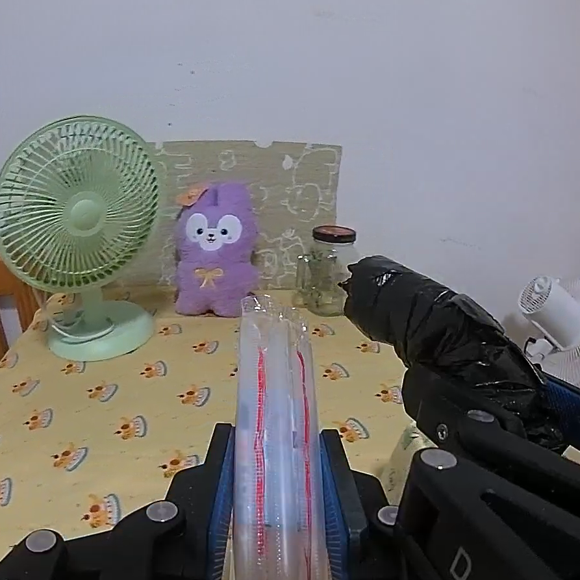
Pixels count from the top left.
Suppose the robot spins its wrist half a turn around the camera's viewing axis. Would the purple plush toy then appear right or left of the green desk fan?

left

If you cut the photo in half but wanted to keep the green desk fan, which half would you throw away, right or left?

right

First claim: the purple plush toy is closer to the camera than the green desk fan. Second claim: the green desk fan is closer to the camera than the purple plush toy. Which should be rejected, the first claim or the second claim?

the first claim

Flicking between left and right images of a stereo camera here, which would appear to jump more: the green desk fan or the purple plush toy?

the green desk fan

